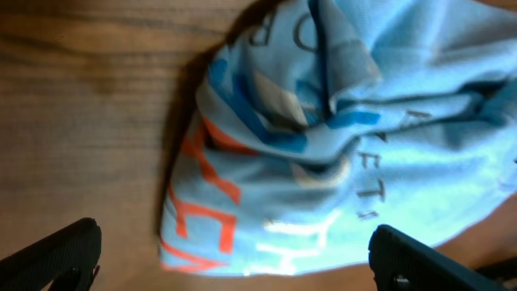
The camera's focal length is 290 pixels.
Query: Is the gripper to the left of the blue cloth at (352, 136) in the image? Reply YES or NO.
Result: YES.
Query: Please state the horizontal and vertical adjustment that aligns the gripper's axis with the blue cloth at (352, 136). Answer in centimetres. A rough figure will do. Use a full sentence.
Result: The sideways and vertical offset from the gripper's axis to the blue cloth at (352, 136) is 5 centimetres right and 2 centimetres up.
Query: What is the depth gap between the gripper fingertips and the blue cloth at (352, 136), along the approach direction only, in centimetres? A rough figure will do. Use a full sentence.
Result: Moving straight along its axis, the tool tip reaches the level of the blue cloth at (352, 136) after 3 centimetres.
